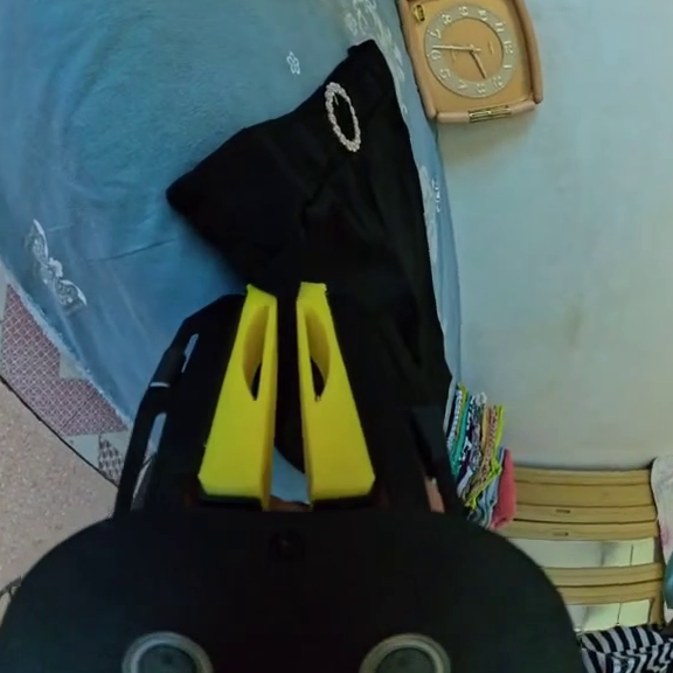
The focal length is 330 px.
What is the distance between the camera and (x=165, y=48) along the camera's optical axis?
0.139 m

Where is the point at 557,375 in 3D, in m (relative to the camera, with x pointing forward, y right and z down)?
(1.489, 1.131, 0.224)

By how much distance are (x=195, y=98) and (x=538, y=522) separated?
2.730 metres

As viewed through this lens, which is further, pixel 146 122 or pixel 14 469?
pixel 14 469

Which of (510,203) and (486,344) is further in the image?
(486,344)

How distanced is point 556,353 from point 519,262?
1.753ft

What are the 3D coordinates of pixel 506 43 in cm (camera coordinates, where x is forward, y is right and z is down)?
(69.6, 58.2, -87.5)

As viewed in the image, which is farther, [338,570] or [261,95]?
[261,95]

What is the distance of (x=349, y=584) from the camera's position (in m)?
0.048

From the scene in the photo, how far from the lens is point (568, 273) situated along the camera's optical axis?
1.140 m

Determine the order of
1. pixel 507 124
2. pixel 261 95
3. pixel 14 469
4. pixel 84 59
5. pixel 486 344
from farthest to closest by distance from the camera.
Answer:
pixel 486 344, pixel 507 124, pixel 14 469, pixel 261 95, pixel 84 59

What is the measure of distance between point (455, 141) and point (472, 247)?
427 millimetres

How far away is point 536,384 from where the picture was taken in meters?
1.594

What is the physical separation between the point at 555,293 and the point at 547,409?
0.801 metres

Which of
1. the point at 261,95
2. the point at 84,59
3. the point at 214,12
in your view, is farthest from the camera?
the point at 261,95

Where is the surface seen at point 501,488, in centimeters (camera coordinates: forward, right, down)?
(164.9, 94.0, 86.2)

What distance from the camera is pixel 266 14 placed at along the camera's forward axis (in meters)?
0.213

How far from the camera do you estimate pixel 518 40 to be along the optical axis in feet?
2.198

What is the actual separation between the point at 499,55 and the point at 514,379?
4.830 feet

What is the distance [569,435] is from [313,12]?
7.603ft

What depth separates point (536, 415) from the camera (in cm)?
174.6

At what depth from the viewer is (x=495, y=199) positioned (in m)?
1.086

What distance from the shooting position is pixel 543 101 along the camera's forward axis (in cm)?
77.1
